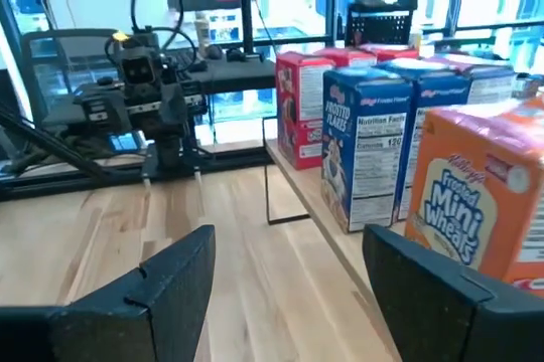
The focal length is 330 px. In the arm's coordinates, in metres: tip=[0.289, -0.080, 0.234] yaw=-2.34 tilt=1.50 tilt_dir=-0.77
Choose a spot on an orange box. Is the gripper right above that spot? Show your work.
Orange box: at (508, 201)
Spot straight below the gripper: below the image
Error right in the image ≈ 0.082 m
Error up in the image ≈ 0.015 m
Image right, in the arm's axes = (cos(yaw), sin(yaw)) = (cos(-2.34), sin(-2.34)) = (-0.696, -0.718)
Image up, in the arm's axes = (-sin(yaw), cos(yaw)) = (0.718, -0.696)
Move = error right × image right + error up × image up = 0.082 × (-0.696, -0.718) + 0.015 × (0.718, -0.696) = (-0.046, -0.069) m
New position = tip + move = (0.289, -0.080) + (-0.046, -0.069) = (0.243, -0.149) m
Distance to move = √((-0.046)² + (-0.069)²) = 0.083 m
Lined up (within 0.02 m)? 0.083 ≥ 0.02, so no
